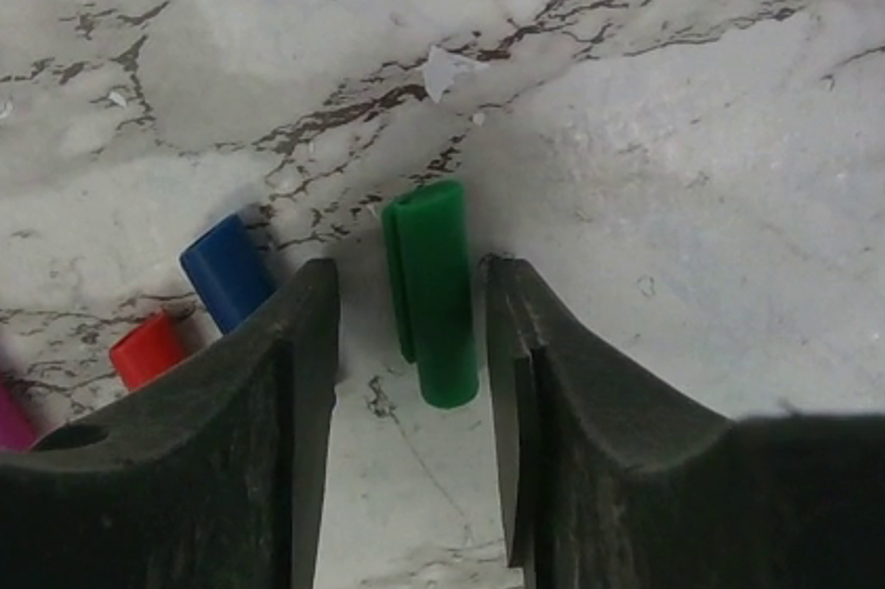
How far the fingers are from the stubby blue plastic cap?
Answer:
The fingertips are 3.3 cm from the stubby blue plastic cap.
